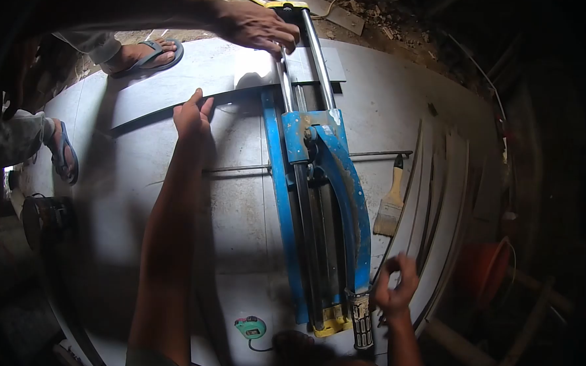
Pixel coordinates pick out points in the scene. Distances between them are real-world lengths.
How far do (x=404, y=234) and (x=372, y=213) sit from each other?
0.370 feet

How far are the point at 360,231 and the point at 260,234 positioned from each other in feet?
0.834

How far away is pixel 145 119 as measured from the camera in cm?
38.0

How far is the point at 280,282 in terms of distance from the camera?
0.442m

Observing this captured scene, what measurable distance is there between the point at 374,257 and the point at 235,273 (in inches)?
14.03

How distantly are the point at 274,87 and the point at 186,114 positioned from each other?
194mm

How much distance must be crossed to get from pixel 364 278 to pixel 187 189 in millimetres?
305

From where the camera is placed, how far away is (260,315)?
0.435m

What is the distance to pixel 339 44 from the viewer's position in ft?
1.537

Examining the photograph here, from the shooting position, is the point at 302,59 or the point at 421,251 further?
the point at 421,251

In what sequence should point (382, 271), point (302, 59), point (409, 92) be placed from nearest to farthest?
point (382, 271) → point (302, 59) → point (409, 92)

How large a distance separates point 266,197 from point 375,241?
0.998 ft

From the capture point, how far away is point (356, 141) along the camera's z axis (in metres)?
0.471

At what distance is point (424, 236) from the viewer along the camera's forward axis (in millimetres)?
478

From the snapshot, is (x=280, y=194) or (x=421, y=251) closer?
(x=280, y=194)

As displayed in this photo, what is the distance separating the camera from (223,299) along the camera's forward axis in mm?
421

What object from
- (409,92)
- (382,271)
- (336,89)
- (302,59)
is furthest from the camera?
(409,92)

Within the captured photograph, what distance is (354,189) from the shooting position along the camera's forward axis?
249 mm

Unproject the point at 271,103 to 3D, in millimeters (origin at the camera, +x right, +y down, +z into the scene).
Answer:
(-45, -171, 408)

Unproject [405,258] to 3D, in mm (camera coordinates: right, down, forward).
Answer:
(174, 113, 260)

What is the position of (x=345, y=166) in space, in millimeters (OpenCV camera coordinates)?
(70, -23, 264)

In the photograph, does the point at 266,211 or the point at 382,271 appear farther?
the point at 266,211

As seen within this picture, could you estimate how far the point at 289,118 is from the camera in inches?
13.32
